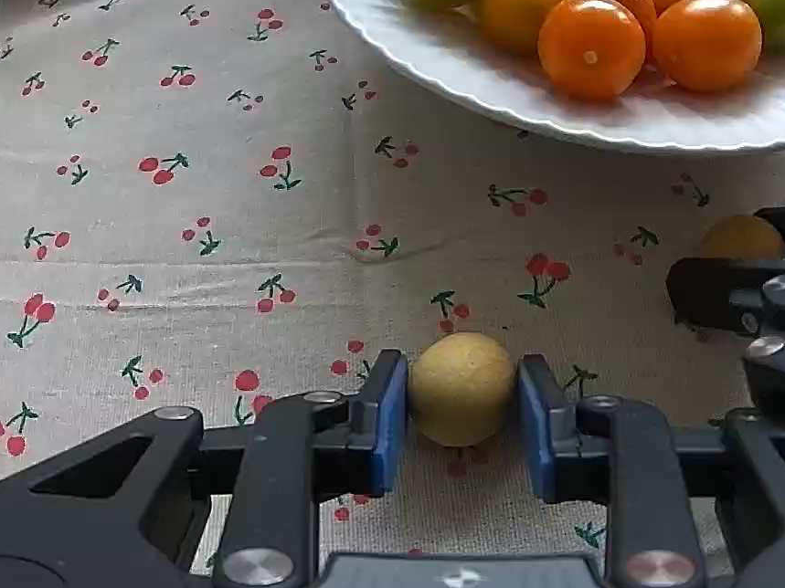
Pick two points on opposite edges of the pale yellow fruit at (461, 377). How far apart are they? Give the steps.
Physical size ≈ 2.6 cm
Edges: (458, 449), (464, 331)
Size in the image = sqrt((464 - 458)^2 + (449 - 331)^2) = 118 px
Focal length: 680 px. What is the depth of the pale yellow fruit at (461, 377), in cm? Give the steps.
Distance = focal length * physical size / size in the image = 680 * 2.6 / 118 = 15.0 cm
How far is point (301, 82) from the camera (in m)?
0.235
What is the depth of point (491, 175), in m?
0.212
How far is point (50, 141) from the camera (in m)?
0.217
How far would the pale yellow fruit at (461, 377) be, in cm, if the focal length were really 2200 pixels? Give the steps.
Distance = focal length * physical size / size in the image = 2200 * 2.6 / 118 = 48.5 cm
